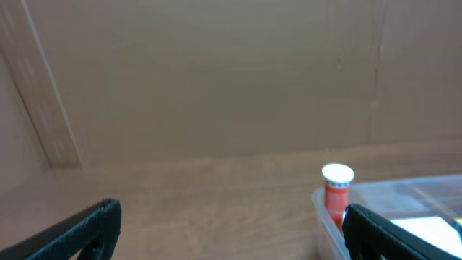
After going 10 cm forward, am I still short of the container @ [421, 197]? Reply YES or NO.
YES
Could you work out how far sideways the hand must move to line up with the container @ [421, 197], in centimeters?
26.5 to the right
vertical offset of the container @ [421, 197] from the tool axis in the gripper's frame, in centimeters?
15.4 down
